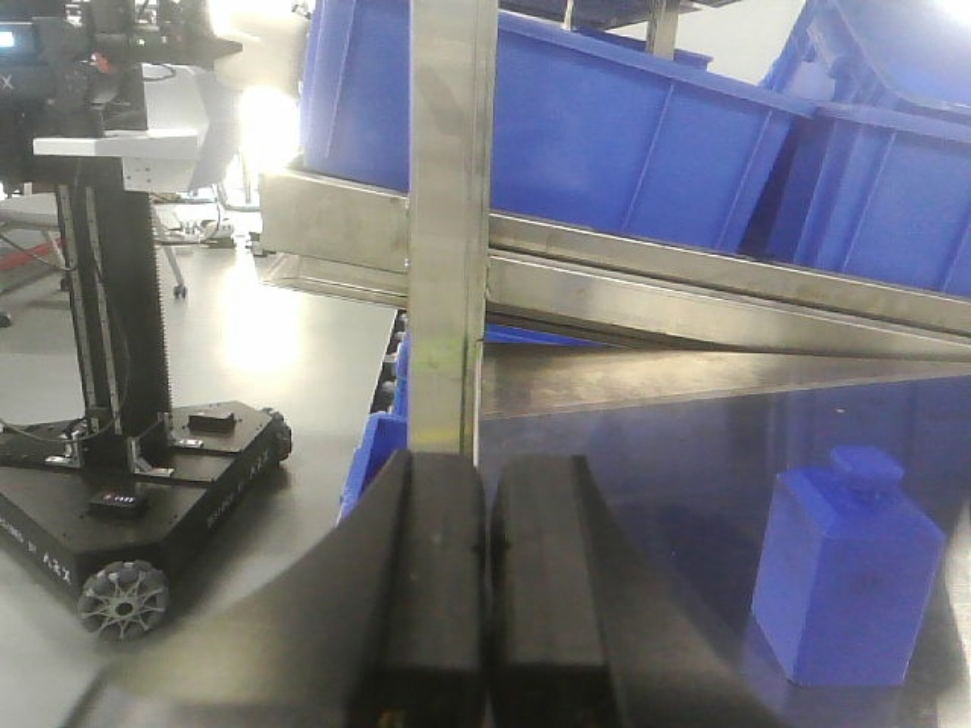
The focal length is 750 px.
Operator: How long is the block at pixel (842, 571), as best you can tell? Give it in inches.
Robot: Maybe 3.6 in.
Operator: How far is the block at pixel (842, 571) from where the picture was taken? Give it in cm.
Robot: Approximately 26.5 cm.
